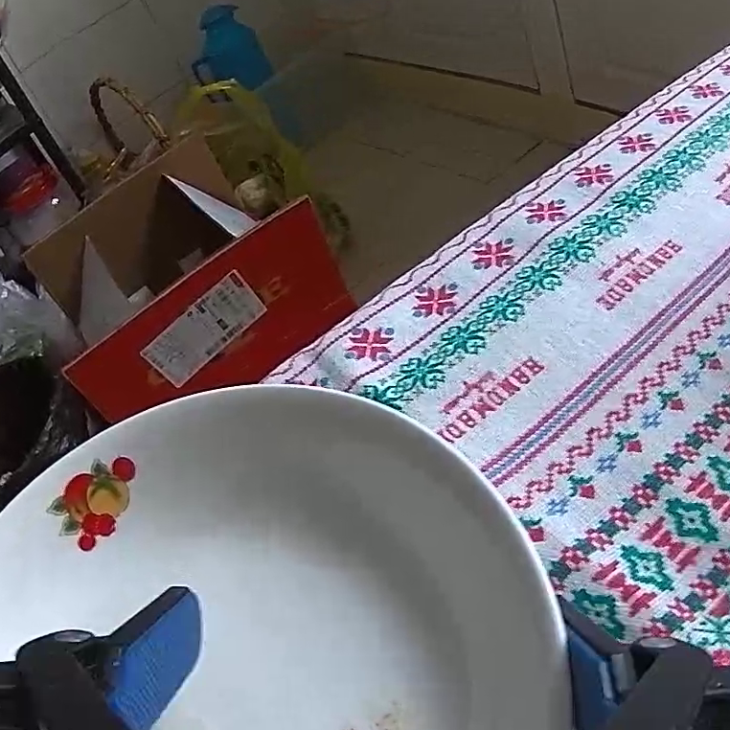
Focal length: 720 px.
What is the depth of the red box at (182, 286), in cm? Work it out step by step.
Actual span ≈ 29.0 cm
Edges: (66, 366), (308, 200)
Span in pixels = √((308 - 66)² + (366 - 200)²) = 293 px
Distance = focal length × actual span / span in pixels = 720 × 29.0 / 293 = 71.3 cm
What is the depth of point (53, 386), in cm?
83.2
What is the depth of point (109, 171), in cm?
116.4
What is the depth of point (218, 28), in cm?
129.3
